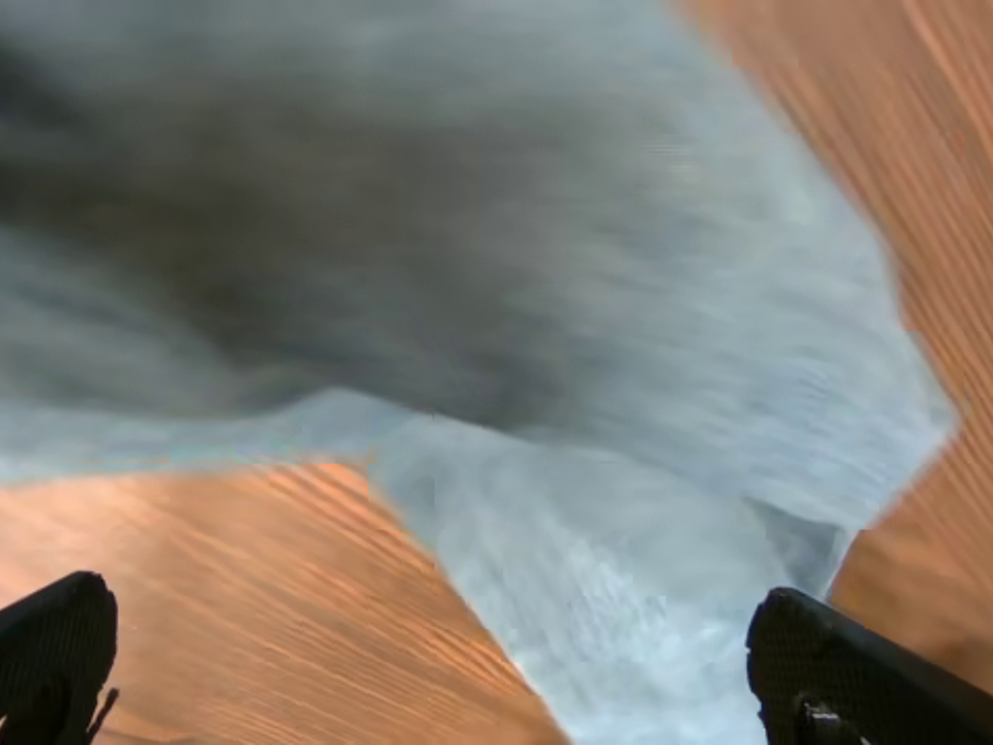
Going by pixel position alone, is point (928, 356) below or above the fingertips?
Above.

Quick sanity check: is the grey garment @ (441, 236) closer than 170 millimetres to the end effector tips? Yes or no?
Yes.

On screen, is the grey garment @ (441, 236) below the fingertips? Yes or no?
No.

